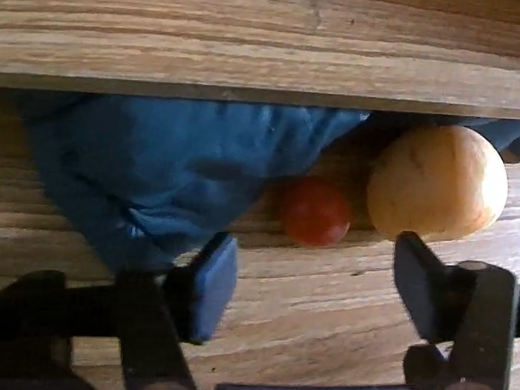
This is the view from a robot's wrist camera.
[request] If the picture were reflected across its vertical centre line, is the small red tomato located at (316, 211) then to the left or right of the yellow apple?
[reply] Right
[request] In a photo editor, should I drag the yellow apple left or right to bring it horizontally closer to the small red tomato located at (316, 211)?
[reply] Left
